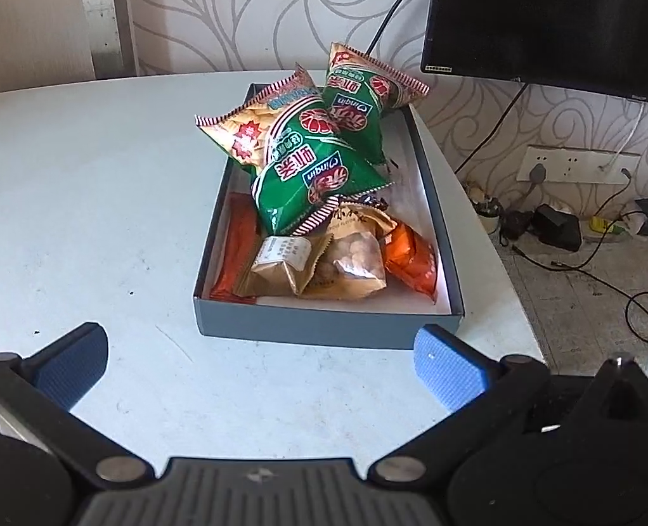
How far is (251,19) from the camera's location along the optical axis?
2.120ft

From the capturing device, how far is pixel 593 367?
2.441 ft

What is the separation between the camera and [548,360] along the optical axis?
755 mm

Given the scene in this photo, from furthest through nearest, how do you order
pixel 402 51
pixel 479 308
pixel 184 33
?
1. pixel 402 51
2. pixel 184 33
3. pixel 479 308

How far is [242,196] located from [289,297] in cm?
9.9

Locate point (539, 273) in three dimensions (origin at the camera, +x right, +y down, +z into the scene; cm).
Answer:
(44.0, 2.9, 89.3)

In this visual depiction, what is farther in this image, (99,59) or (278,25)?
(278,25)

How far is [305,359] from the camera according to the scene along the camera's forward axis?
30.7cm

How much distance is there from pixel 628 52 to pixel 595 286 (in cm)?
46.9

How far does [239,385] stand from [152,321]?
8.0 cm

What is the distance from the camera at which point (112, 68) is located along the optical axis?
0.610 metres

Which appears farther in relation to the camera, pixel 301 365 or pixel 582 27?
pixel 582 27

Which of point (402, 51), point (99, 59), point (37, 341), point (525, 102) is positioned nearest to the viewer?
point (37, 341)

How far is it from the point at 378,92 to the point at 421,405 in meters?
0.274

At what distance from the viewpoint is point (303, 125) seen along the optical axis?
0.348 meters

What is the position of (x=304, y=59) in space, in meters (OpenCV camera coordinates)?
(-0.027, -0.324, 0.707)

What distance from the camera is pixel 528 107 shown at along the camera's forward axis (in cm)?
81.0

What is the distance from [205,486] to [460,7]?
687 mm

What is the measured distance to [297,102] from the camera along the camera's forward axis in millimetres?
357

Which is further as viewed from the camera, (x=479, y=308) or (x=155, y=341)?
(x=479, y=308)

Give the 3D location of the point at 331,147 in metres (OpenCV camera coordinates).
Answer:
(0.006, -0.087, 0.350)

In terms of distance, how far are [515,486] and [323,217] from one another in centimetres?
31.5

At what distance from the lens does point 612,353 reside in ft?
2.506
